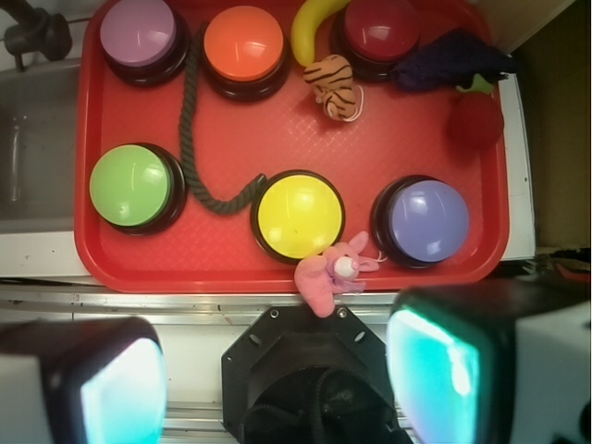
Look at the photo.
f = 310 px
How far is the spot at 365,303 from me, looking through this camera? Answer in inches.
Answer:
Roughly 11.1 inches from the viewpoint.
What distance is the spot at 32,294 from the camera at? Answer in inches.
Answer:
About 11.0 inches.
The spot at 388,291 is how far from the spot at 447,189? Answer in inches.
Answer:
Straight line: 4.2 inches.
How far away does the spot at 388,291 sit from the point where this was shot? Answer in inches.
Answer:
The spot at 388,291 sits about 11.2 inches away.
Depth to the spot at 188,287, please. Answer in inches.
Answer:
Around 10.8 inches.
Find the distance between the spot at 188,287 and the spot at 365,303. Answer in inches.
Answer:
Roughly 6.4 inches in a straight line.
